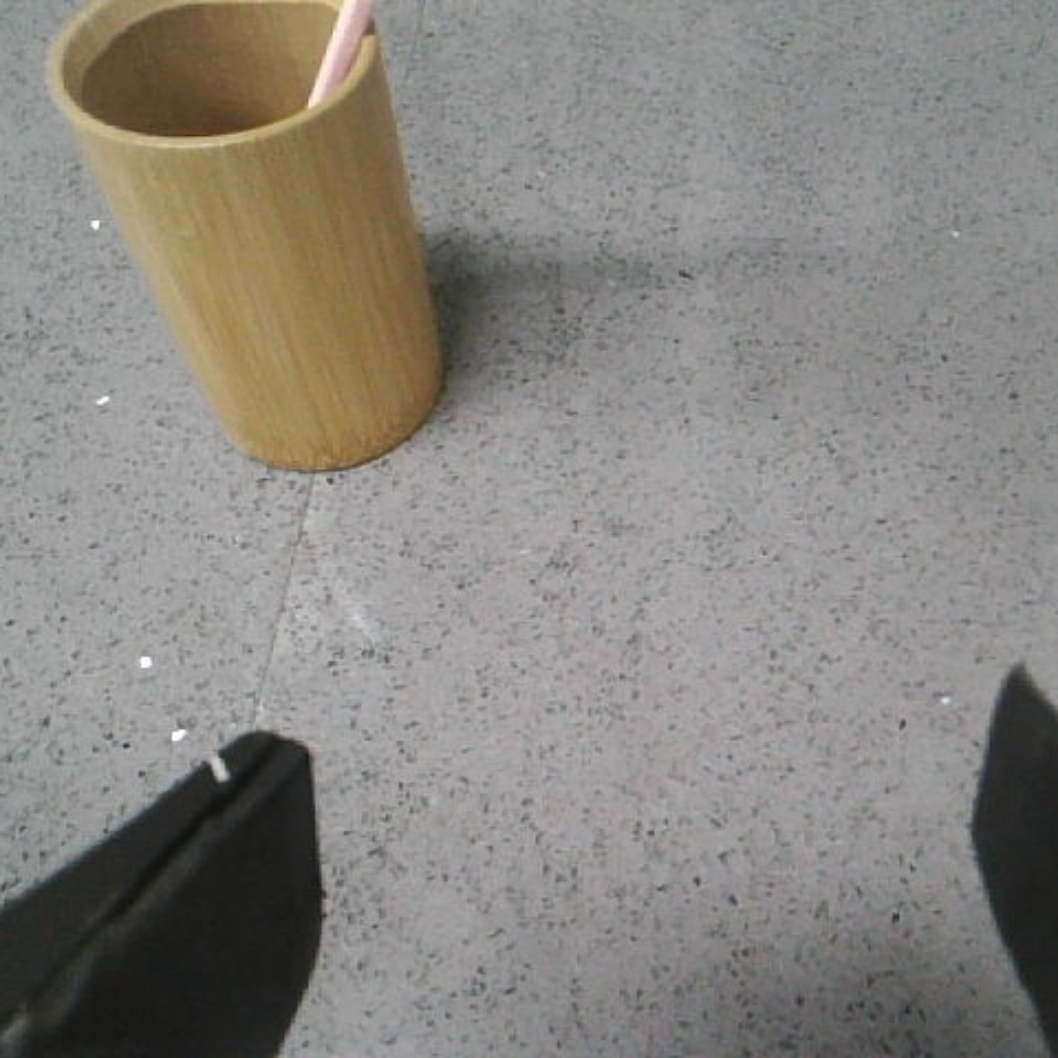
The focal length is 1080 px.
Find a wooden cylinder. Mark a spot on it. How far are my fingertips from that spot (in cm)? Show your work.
Where the fingertips would meet: at (646, 801), depth ≈ 11.7 cm
Wooden cylinder: at (254, 230), depth ≈ 27.9 cm
Forward = object depth - fingertip depth = 27.9 - 11.7 = 16.2 cm
Right of the fingertips ≈ -9.6 cm
Down from the fingertips ≈ -10.2 cm
Distance = √(forward² + right² + down²) = √(16.2² + (-9.6)² + (-10.2)²) = 21.4 cm
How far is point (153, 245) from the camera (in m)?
0.286
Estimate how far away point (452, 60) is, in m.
0.490
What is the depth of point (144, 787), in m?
0.305
